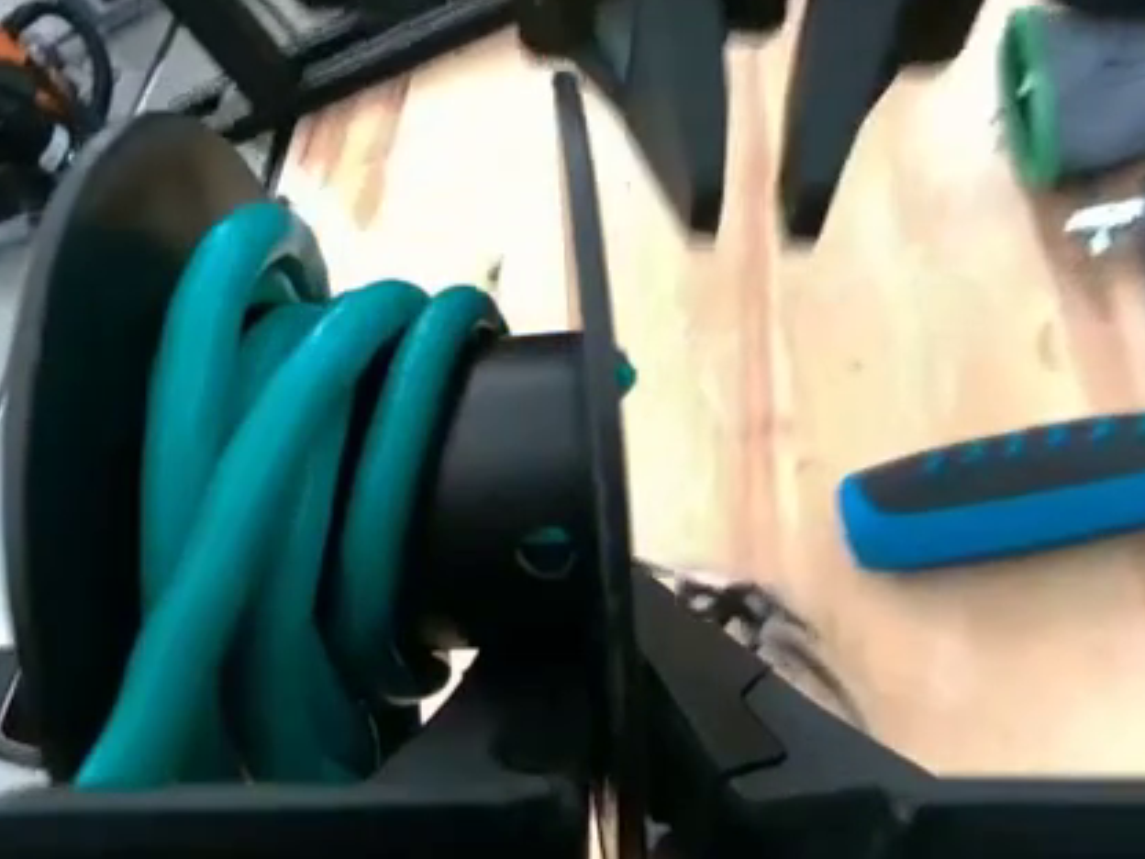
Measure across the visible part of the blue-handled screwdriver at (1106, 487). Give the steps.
Actual span ≈ 3.1 cm
Endpoints: (1093, 418), (1116, 534)
Span in pixels = √((1116 − 1093)² + (534 − 418)²) = 118 px
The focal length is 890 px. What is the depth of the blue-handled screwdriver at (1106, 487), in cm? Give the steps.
Depth = focal length × actual span / span in pixels = 890 × 3.1 / 118 = 23.4 cm
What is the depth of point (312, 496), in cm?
8.7
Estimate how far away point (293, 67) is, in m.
0.615
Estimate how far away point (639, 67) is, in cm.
13.3
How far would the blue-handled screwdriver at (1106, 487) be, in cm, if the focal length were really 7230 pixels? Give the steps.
Depth = focal length × actual span / span in pixels = 7230 × 3.1 / 118 = 189.9 cm
